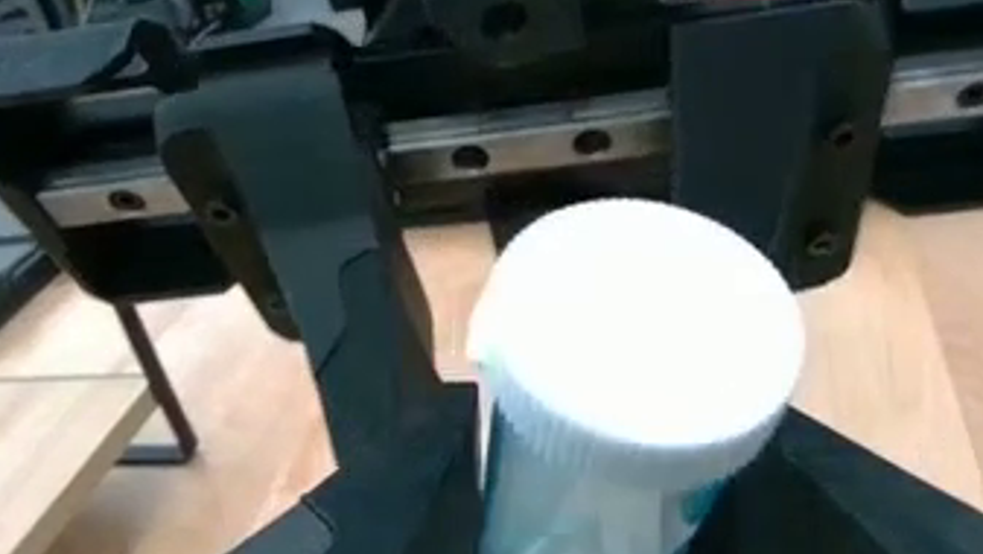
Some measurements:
Planning a pinch grasp: is the white cap located at (634,325) narrower than the 2 inches finger gap? Write 1 for yes and 0 for no.
1
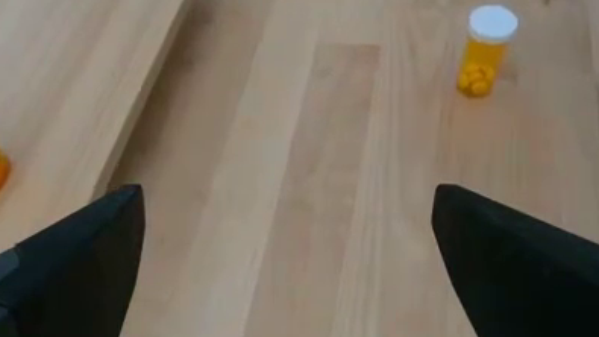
Planning a pinch grasp: is the small orange bottle located at (492,22) narrower than the 2 inches finger gap? Write 1 for yes and 0 for no.
1
